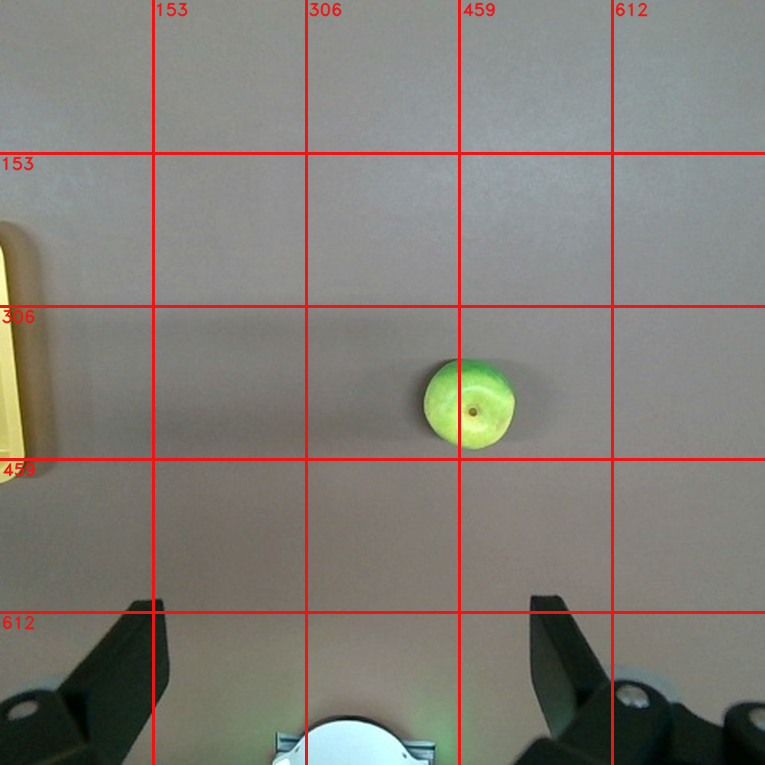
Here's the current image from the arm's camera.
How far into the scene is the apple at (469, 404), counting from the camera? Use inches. 21.7 inches
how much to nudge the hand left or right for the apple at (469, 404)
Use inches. right 3.4 inches
